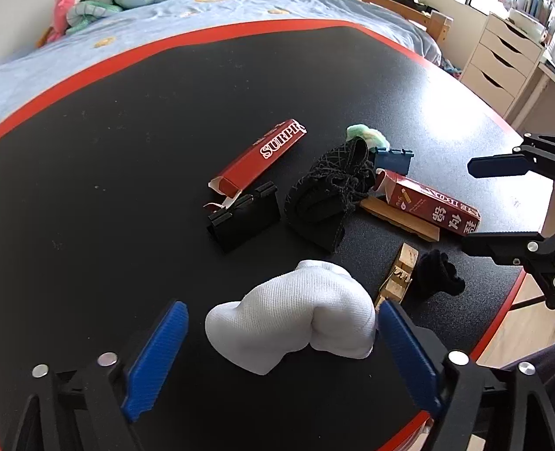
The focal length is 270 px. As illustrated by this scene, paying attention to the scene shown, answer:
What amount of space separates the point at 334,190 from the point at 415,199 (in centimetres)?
6.9

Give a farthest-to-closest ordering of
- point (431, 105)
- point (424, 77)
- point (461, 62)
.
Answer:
point (461, 62) → point (424, 77) → point (431, 105)

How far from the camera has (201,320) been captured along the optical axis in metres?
0.125

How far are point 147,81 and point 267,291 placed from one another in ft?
0.913

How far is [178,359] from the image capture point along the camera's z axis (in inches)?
4.45

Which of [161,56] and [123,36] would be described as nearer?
[161,56]

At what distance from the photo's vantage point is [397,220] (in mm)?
161

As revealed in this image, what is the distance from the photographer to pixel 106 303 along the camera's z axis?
0.123 metres

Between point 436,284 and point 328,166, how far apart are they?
0.299ft

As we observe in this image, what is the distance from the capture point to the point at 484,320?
13.0 cm

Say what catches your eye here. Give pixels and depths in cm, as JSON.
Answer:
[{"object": "black binder clip", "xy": [243, 215], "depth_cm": 13.9}, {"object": "white crumpled cloth", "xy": [293, 317], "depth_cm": 8.8}]

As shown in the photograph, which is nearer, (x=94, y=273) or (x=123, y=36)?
(x=94, y=273)

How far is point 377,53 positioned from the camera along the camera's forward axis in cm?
33.3

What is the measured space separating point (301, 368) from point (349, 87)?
26.5 centimetres

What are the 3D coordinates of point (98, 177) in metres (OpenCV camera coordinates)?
(-0.135, -0.037, 0.168)

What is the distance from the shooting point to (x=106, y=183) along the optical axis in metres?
0.166

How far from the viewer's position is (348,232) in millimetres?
158

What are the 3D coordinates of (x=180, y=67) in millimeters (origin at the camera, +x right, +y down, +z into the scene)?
(-113, -184, 260)
